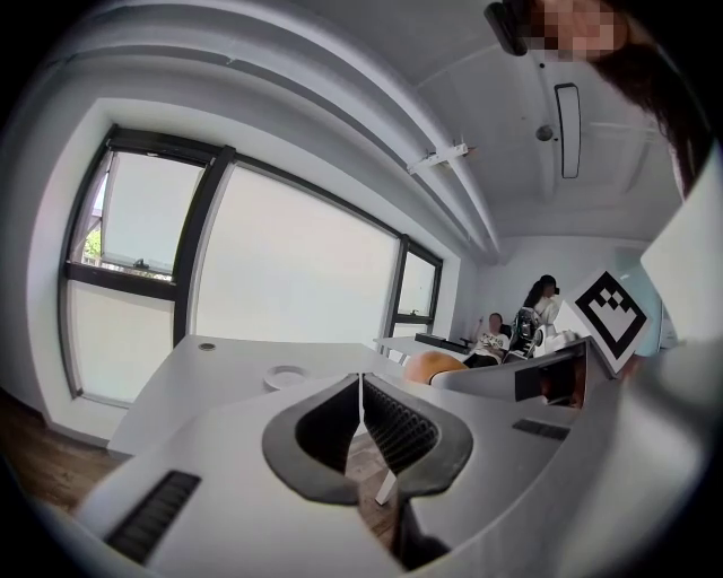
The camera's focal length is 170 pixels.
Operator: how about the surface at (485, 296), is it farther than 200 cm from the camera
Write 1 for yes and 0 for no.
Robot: 1
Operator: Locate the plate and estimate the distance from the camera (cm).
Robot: (285, 376), 46 cm
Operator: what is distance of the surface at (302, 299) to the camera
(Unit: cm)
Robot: The surface at (302, 299) sits about 116 cm away.
